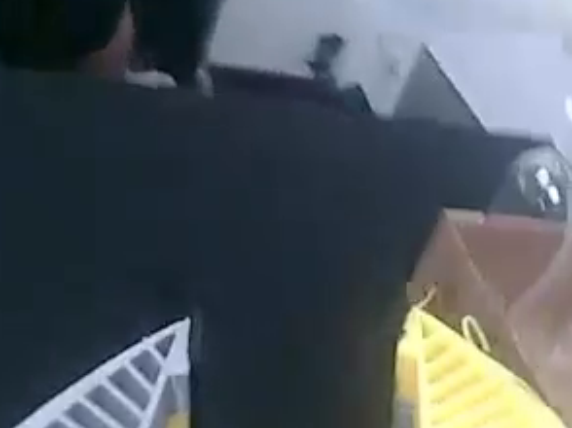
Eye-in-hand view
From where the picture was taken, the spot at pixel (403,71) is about 1698 millimetres away.
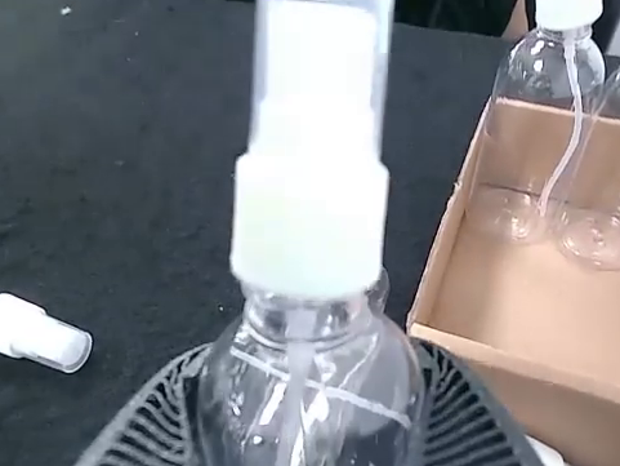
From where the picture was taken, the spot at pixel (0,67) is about 413 millimetres away.
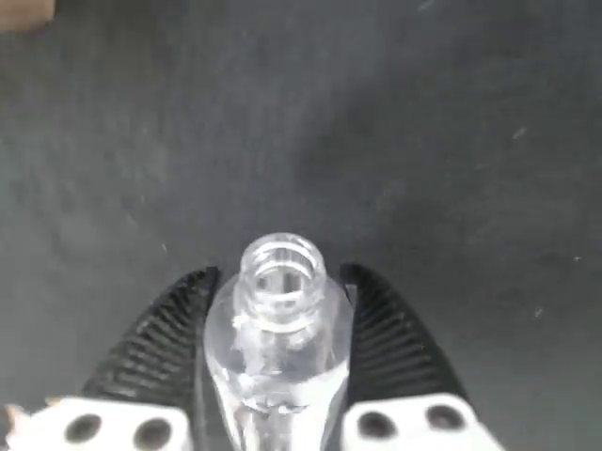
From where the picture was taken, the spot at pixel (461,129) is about 120 millimetres away.
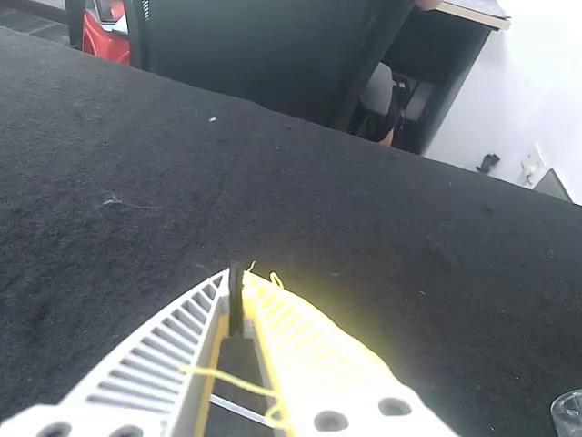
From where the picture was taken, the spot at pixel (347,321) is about 294 millimetres away.
